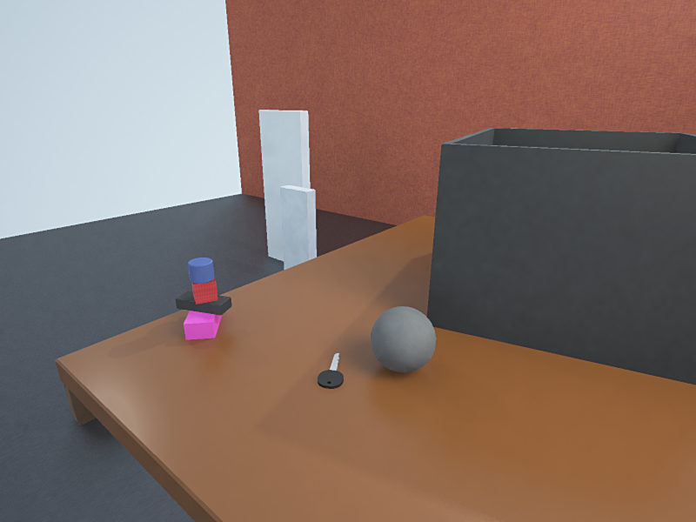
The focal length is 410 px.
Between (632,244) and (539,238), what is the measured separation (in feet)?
0.264

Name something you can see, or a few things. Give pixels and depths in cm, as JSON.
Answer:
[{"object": "ball", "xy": [403, 339], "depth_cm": 39.0}, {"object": "block", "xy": [204, 307], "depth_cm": 49.6}, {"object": "key", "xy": [331, 376], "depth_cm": 41.3}]

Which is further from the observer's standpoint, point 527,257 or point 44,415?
point 44,415

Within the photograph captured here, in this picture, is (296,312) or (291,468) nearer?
(291,468)

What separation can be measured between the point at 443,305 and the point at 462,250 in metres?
0.075

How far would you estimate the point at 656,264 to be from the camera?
0.390 metres

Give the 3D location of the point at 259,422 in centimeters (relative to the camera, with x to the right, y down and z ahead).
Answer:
(-7.7, 14.0, 35.7)

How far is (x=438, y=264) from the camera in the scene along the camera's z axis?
19.05 inches

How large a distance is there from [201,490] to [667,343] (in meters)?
0.444

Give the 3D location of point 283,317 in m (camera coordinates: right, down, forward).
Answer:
(-0.084, 0.074, 0.532)

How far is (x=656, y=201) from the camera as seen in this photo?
37.5cm

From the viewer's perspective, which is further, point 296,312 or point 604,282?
point 296,312

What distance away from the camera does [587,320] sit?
0.433m

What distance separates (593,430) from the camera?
13.81 inches

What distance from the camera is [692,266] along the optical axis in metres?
0.379

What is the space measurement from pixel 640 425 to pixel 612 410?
23 mm

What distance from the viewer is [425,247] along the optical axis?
80.1 centimetres

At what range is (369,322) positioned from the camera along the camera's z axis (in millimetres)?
523
